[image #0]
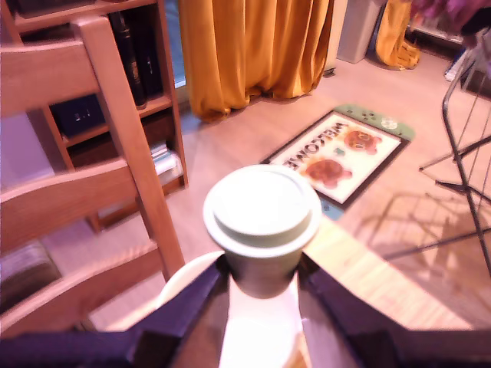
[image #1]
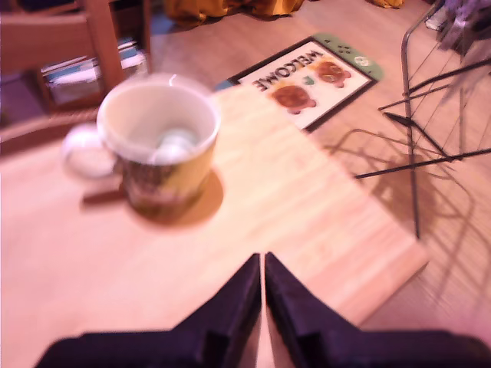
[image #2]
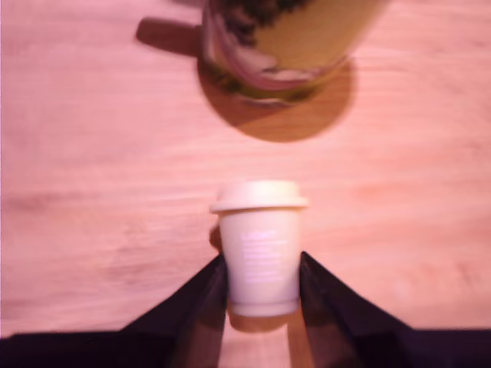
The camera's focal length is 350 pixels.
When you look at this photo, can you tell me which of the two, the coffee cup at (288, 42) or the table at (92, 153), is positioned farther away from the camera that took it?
The table.
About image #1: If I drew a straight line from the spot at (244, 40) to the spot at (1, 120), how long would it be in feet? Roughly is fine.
5 feet.
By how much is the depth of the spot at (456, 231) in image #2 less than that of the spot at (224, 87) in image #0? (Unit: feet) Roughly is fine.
5 feet.
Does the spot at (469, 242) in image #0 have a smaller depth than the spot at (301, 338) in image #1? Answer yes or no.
No.
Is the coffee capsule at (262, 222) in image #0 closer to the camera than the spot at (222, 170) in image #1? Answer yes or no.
Yes.
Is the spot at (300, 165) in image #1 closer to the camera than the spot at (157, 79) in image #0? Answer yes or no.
Yes.
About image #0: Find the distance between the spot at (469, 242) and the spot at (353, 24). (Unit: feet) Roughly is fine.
5 feet.
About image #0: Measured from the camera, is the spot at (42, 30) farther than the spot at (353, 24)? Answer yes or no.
No.
